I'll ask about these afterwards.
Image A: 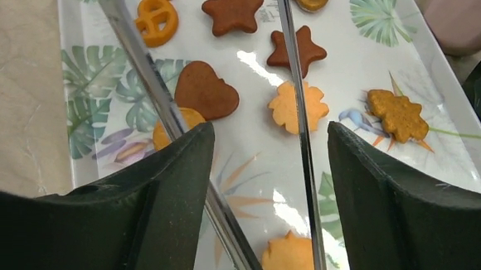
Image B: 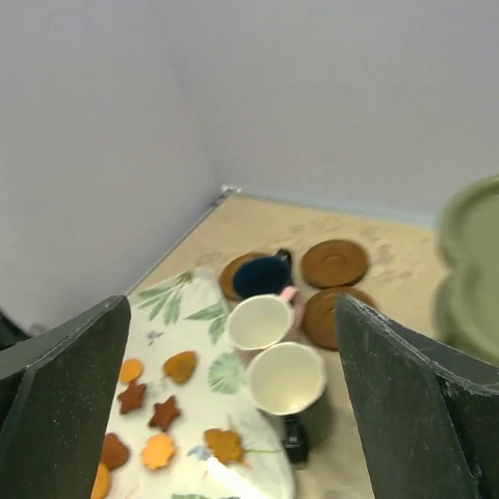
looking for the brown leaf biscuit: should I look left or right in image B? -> left
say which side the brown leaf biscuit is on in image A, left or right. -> right
